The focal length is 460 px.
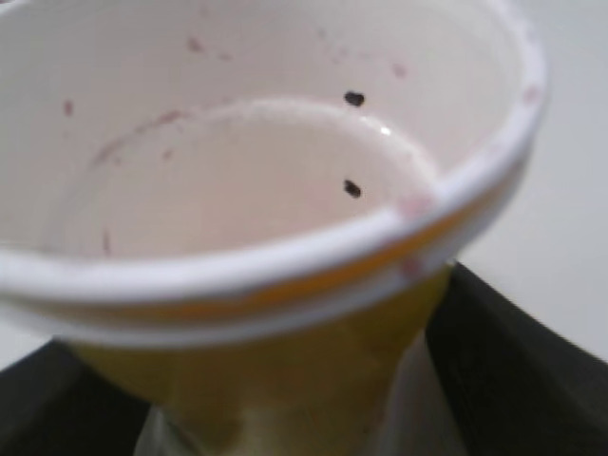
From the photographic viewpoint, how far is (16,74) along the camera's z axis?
0.07 m

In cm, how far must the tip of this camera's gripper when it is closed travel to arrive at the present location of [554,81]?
14.8

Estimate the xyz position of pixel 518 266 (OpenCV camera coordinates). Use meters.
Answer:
(0.060, 0.016, 0.133)

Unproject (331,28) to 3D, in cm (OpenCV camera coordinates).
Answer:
(0.4, -3.2, 8.1)

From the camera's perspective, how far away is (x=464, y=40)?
6.4cm

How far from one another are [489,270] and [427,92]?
7.5 centimetres

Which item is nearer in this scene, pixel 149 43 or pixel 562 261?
pixel 149 43

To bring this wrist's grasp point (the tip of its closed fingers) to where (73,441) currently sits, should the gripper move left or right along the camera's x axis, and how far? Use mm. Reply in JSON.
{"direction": "left", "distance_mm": 34}

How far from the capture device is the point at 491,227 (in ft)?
0.46

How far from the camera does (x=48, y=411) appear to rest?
0.07 meters

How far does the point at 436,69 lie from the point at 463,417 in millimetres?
76

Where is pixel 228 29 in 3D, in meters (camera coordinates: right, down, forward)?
(-0.014, -0.032, 0.084)

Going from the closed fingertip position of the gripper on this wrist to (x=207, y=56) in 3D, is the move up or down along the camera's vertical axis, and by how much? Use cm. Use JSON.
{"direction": "up", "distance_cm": 5.4}

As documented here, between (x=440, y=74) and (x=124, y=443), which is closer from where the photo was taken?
(x=440, y=74)

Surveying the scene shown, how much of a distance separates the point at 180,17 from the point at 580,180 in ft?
0.44

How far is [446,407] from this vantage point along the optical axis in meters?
0.11

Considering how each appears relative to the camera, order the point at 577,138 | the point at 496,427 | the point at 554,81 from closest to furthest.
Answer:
the point at 496,427 → the point at 577,138 → the point at 554,81

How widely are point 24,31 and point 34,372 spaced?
0.170 ft

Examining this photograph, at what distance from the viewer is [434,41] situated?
6.9 centimetres

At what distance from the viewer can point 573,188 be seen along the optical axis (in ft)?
0.50

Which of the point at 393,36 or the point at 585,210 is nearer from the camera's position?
the point at 393,36

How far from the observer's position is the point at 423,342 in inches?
4.60

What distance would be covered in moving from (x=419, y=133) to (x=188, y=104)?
1.74 inches

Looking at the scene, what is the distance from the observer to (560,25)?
8.83 inches

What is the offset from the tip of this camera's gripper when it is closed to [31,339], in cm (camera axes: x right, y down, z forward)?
(-7.2, 0.9, 0.4)

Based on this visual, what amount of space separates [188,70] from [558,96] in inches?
6.20

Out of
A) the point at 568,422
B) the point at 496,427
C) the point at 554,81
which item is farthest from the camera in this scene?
the point at 554,81
